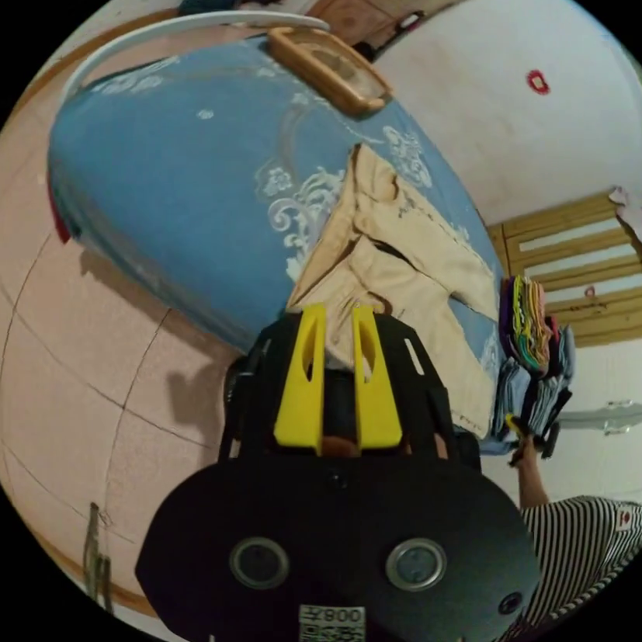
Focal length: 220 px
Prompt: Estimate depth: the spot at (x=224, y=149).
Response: about 26.8 centimeters

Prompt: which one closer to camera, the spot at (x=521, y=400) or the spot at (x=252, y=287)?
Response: the spot at (x=252, y=287)

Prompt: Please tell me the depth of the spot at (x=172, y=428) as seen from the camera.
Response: about 66.6 centimeters

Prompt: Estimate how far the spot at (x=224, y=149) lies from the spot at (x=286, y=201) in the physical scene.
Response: about 14.0 centimeters

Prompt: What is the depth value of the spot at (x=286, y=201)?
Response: about 32.4 centimeters

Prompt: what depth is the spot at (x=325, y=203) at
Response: about 37.0 centimeters

